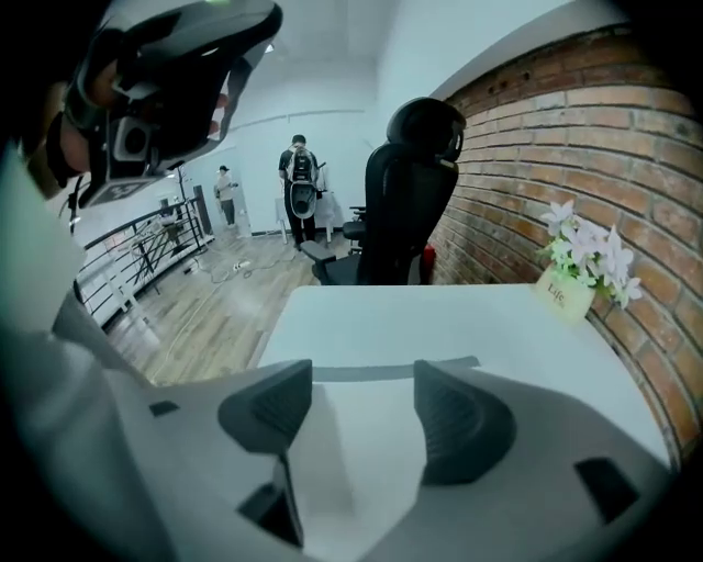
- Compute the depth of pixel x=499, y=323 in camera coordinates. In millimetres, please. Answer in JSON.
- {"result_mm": 199}
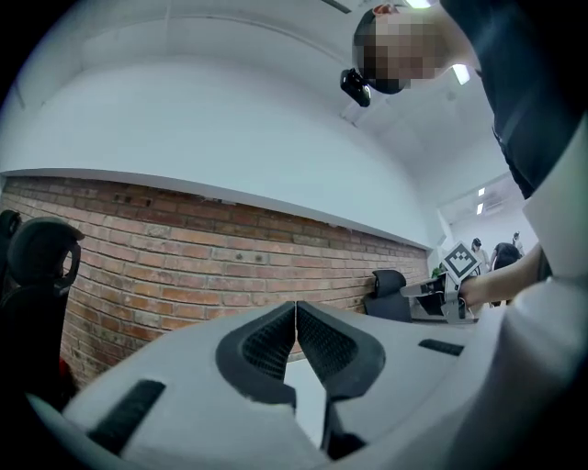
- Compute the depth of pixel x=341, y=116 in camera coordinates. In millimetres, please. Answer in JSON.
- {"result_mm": 1315}
